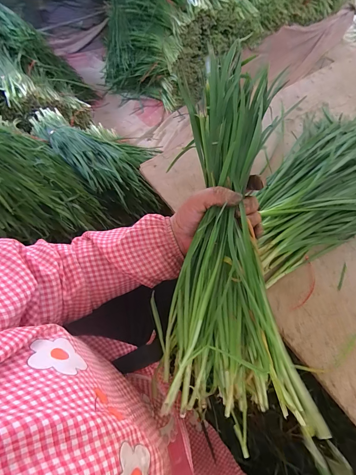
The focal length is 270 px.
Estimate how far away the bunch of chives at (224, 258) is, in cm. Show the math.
Endpoints: (211, 51), (263, 412)
Real size ≈ 39.0 cm
Size in the image = sqrt((263 - 211)^2 + (412 - 51)^2) = 365 px
Depth = focal length * real size / size in the image = 270 * 39.0 / 365 = 28.8 cm
